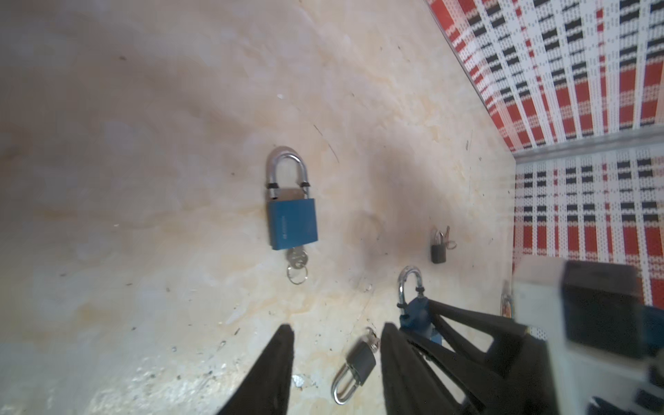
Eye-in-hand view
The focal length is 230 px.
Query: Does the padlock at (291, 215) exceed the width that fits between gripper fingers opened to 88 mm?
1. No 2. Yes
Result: 1
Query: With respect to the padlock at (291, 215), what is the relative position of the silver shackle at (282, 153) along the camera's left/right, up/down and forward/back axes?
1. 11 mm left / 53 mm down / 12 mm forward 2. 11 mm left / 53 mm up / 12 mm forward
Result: 2
